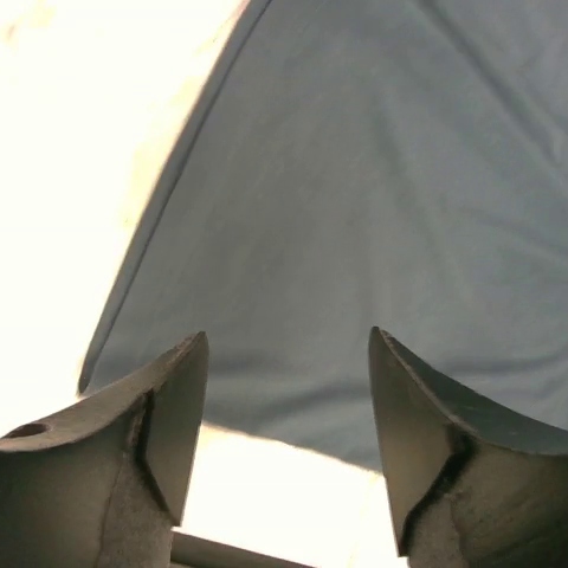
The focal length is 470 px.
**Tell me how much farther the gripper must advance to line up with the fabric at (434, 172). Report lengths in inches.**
6.8 inches

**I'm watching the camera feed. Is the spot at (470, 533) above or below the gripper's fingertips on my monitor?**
below

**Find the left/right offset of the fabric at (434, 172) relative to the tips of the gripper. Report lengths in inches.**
3.8 inches to the right

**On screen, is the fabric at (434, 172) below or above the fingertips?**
above

